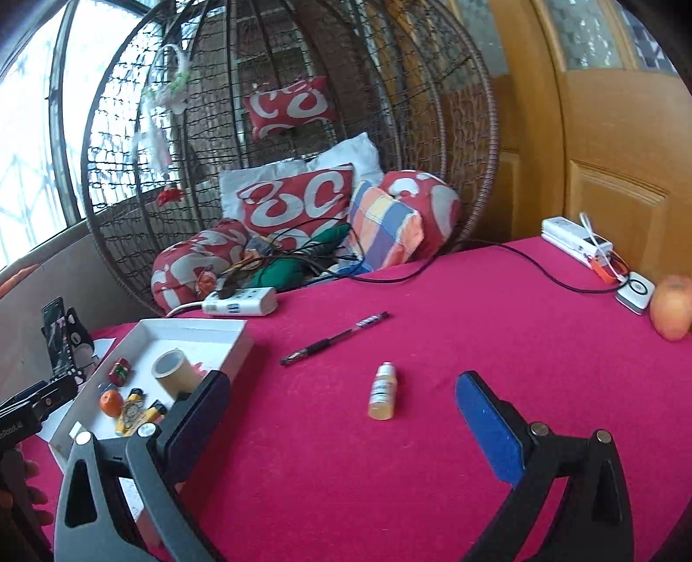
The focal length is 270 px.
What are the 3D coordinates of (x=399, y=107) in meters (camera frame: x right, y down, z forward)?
(0.174, -0.564, 0.728)

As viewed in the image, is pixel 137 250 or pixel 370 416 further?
pixel 137 250

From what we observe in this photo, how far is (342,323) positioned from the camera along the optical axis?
0.351 m

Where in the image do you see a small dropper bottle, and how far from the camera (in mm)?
[382,391], 223 mm

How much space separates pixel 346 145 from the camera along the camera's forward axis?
856 millimetres

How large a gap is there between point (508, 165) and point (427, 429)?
0.627 metres

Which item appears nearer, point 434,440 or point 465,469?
point 465,469

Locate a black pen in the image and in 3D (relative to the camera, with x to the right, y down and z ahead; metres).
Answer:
(335, 339), at (-0.013, 0.070, 0.318)

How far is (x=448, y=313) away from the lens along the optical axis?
32.3 centimetres

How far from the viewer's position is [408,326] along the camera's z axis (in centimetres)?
31.9

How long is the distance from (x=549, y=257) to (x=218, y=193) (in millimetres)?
988

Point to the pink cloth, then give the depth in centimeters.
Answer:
[432, 478], 15.6 centimeters

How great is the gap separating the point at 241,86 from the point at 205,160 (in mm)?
308

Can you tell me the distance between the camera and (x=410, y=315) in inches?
13.25

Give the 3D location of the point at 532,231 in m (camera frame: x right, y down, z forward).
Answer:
(0.441, -0.122, 0.521)

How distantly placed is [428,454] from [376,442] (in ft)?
0.151

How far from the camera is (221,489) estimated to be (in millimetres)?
166

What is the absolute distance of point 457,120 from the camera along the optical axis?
526 millimetres

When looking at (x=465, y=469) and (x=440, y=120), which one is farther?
(x=440, y=120)

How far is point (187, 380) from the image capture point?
0.258 metres
